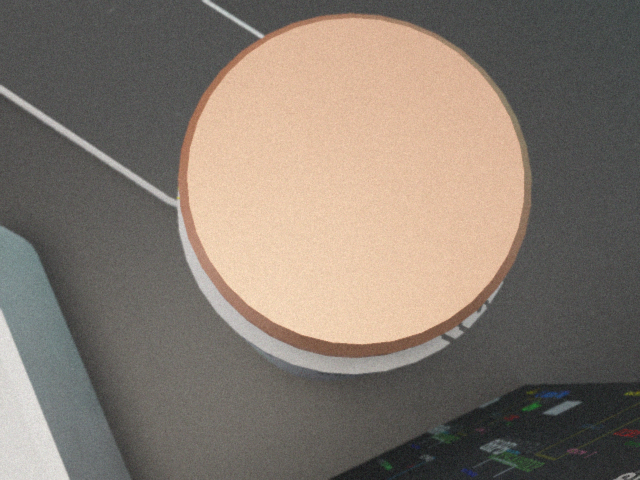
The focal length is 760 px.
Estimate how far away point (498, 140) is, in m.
0.147
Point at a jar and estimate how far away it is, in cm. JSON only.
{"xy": [352, 194], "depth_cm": 14.4}
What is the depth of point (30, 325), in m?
0.245
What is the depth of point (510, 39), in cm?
31.7
